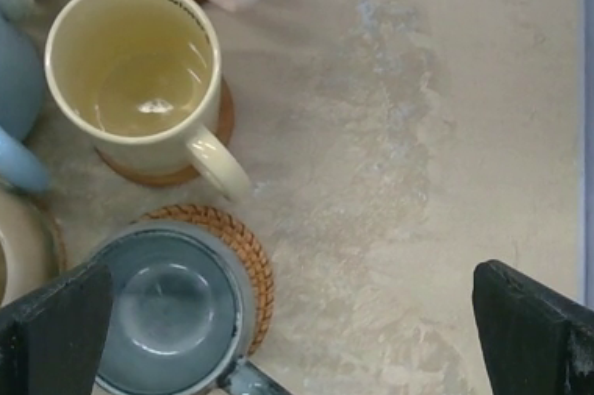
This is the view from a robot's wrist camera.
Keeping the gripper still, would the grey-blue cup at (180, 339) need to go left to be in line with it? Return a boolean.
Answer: False
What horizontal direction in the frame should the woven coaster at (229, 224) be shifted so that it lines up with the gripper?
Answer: Right
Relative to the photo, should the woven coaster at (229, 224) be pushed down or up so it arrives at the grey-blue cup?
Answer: Down
